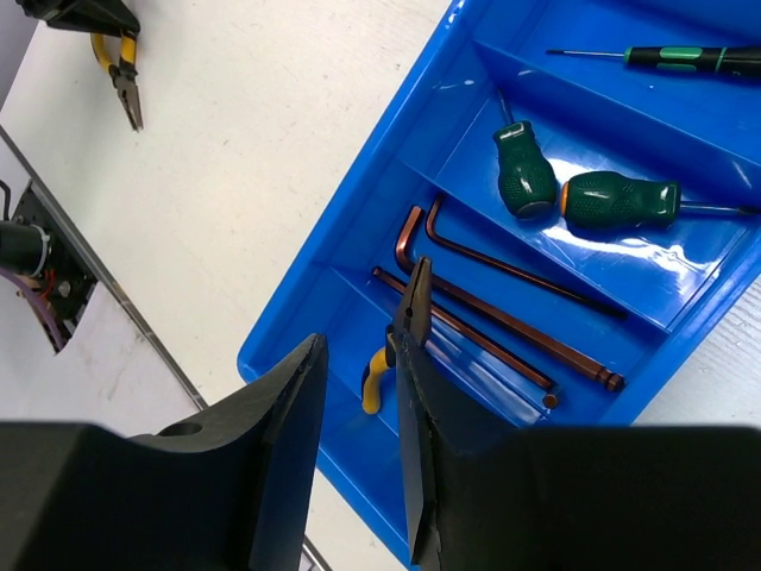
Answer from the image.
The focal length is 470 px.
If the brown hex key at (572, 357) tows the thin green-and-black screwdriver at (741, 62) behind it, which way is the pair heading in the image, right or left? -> left
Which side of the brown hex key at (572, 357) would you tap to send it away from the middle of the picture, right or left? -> left
